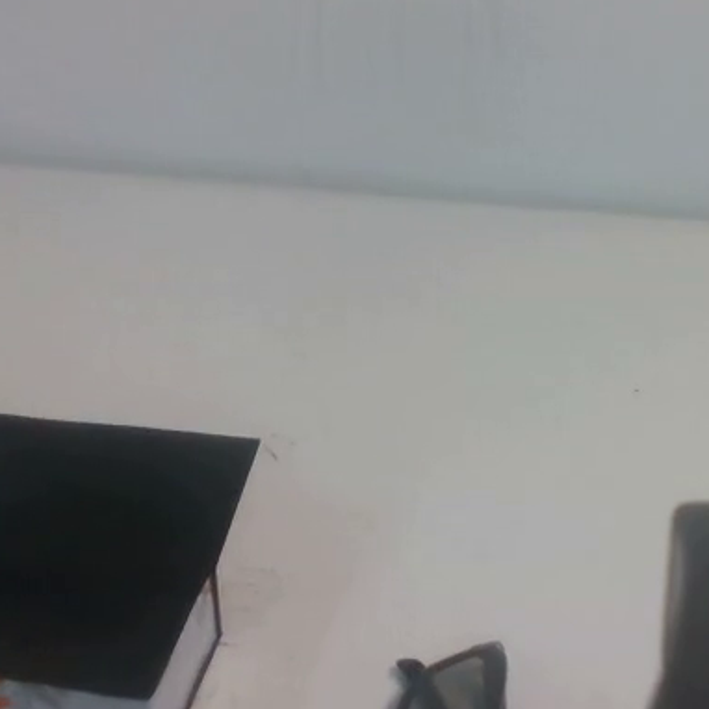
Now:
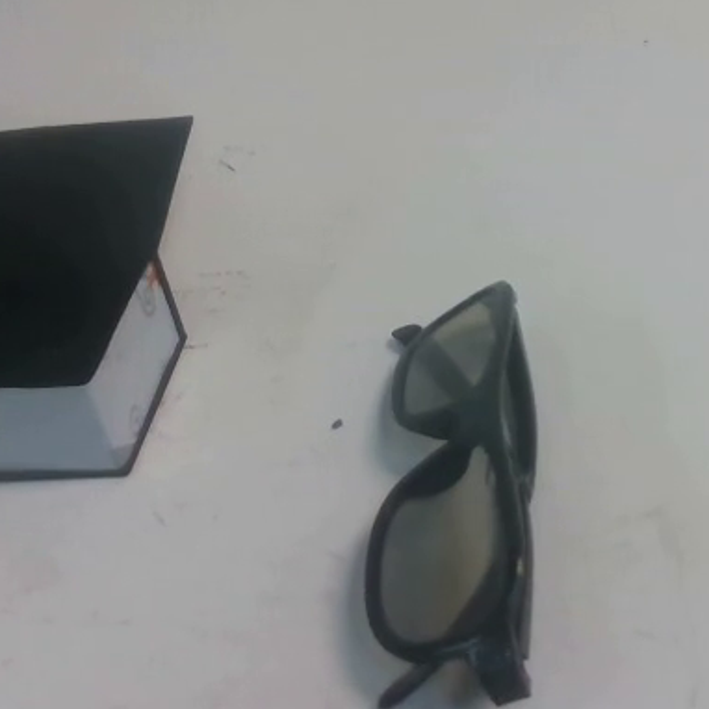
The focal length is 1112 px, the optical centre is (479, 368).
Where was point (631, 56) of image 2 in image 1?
[626, 406]
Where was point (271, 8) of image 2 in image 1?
[326, 295]
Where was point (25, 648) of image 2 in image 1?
out of view
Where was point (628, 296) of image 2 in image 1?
[597, 657]
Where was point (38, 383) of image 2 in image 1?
[108, 691]
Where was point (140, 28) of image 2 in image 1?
[210, 296]
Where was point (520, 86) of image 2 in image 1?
[530, 419]
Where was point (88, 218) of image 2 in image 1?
[165, 532]
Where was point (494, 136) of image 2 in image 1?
[503, 467]
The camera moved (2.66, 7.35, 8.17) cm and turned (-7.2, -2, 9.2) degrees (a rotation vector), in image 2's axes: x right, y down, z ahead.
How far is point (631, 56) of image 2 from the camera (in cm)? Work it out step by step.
Match in image 1: (626, 406)
Lens distortion: small
Corrected for the turn = (626, 406) rotated by (7.2, 2, -9.2) degrees = (659, 239)
Parallax in y = 239 − 56 = 183 px
Pixels from centre = 239 − 368 = -129 px
Depth = (focal length × move down − pixels from centre × move ahead) ÷ parallax = (1112 × 7.35 − (-129) × 8.17) ÷ 183 = (8173.2 − (-1053.93)) ÷ 183 = 9227.13 ÷ 183 = 50.4 cm
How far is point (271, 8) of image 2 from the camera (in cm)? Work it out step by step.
Match in image 1: (326, 295)
Lens distortion: small
Corrected for the turn = (326, 295) rotated by (7.2, 2, -9.2) degrees = (342, 177)
Parallax in y = 177 − 8 = 169 px
Pixels from centre = 177 − 368 = -191 px
Depth = (focal length × move down − pixels from centre × move ahead) ÷ parallax = (1112 × 7.35 − (-191) × 8.17) ÷ 169 = (8173.2 − (-1560.47)) ÷ 169 = 9733.67 ÷ 169 = 57.6 cm
